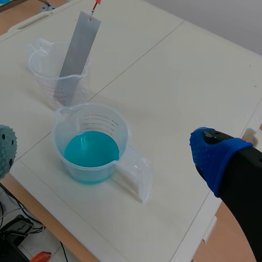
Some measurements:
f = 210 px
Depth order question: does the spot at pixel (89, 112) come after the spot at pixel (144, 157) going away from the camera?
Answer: No
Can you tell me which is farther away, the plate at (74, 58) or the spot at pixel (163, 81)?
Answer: spot at pixel (163, 81)
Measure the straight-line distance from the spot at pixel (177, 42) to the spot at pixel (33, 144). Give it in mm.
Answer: 390
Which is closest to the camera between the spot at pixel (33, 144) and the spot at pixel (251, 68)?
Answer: spot at pixel (33, 144)
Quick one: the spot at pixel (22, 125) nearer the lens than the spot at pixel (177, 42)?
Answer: Yes
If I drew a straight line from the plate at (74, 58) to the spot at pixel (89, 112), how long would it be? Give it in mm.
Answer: 108
